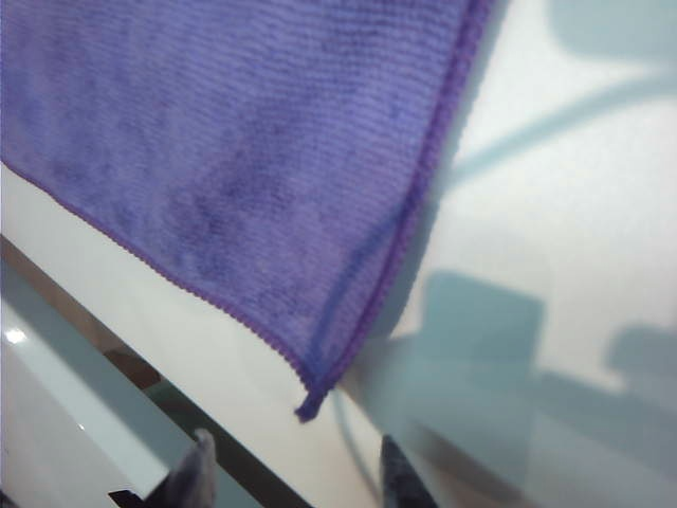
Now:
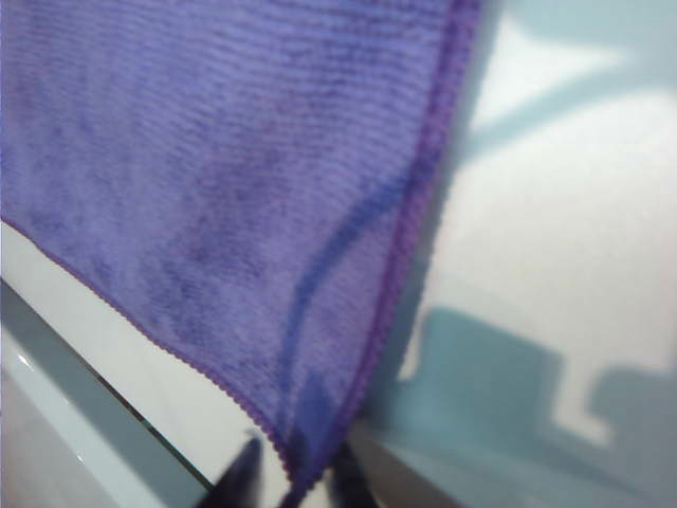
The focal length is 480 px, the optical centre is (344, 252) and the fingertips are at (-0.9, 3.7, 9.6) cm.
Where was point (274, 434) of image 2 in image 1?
[291, 354]
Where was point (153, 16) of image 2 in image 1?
out of view
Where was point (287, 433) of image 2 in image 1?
[304, 352]
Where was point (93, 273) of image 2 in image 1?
[114, 220]
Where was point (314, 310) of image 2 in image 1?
[337, 236]
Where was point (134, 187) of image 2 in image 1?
[170, 130]
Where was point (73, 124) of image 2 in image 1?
[108, 75]
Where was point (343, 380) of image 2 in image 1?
[363, 293]
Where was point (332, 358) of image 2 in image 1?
[352, 277]
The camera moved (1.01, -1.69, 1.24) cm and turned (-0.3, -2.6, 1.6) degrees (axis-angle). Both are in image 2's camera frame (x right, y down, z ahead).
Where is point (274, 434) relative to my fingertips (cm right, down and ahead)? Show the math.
Match in image 1: (291, 354)
Lens distortion: small
Without the rotation = (291, 354) rotated by (0.3, 2.6, -1.6) degrees = (316, 352)
Parallax in y = 352 - 434 = -82 px
Pixels from centre = 352 - 252 = 100 px
Depth = (focal length * move down - pixels from centre * move ahead) / parallax = (480 * (-1.69) - 100 * 1.24) / (-82) = (-811.2 - 124) / (-82) = -935.2 / (-82) = 11.4 cm
Right of the camera = (x - centre x) * depth / focal length = (274 - 344) * 11.4 / 480 = -1.7 cm
Down from the camera = (y - centre y) * depth / focal length = (434 - 252) * 11.4 / 480 = 4.3 cm
From the fingertips = (right, down, depth) - fingertips = (-1.7, 4.3, 11.4) - (-0.9, 3.7, 9.6) = (-0.8, 0.6, 1.8) cm
Would closing now pinch that exact spot? maybe
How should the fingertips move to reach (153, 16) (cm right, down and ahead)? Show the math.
Match in image 1: out of view, so can't triangulate
Estimated depth ~ 9.9 cm
Right of the camera = (x - centre x) * depth / focal length = (153 - 344) * 9.9 / 480 = -3.9 cm
Down from the camera = (y - centre y) * depth / focal length = (16 - 252) * 9.9 / 480 = -4.9 cm
From the fingertips = (right, down, depth) - fingertips = (-3.9, -4.9, 9.9) - (-0.9, 3.7, 9.6) = (-3.0, -8.6, 0.3) cm
Would closing now pinch that exact spot? no
